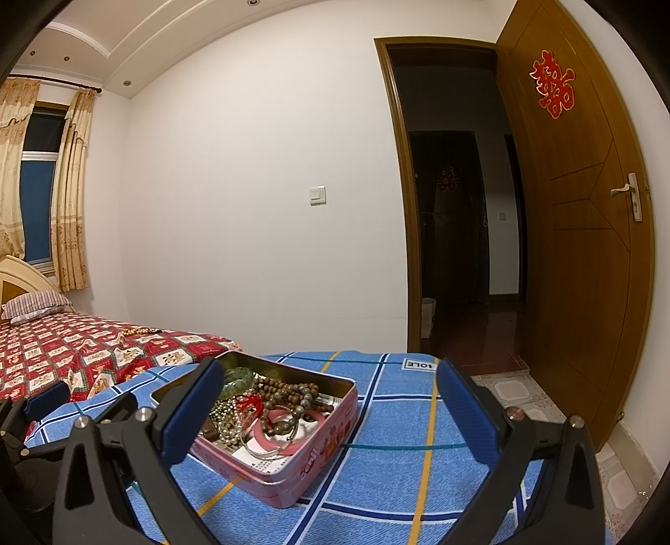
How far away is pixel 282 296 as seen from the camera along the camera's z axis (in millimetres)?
1425

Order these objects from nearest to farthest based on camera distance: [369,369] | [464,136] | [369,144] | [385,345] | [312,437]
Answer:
[312,437], [369,369], [369,144], [385,345], [464,136]

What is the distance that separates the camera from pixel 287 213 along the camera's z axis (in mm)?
1328

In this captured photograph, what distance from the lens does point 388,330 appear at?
131.6 cm

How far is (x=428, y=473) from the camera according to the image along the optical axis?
0.517 feet

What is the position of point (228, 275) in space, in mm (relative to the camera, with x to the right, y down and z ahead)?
(-603, -67, 1491)

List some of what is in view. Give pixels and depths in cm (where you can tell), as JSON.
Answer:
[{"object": "silver bangle", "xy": [268, 451]}, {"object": "tin", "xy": [293, 478], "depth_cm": 14.8}, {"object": "dark doorway", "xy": [452, 231], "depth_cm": 247.4}, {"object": "green bangle", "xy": [239, 380]}, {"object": "open wooden door", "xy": [586, 252]}]

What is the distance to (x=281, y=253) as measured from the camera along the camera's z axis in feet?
4.523

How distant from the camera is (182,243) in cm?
154.8

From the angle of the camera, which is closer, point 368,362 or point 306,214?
point 368,362

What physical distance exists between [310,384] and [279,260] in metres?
1.166

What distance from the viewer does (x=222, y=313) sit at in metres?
1.557

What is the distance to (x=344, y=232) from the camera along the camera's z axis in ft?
4.183

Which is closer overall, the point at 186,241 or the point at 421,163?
the point at 186,241

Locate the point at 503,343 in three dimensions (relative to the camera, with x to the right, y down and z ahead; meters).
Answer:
(1.399, 0.451, 1.657)

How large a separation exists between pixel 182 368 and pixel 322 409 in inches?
9.86

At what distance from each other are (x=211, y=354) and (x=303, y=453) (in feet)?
1.415

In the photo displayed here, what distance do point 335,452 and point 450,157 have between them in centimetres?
297.0
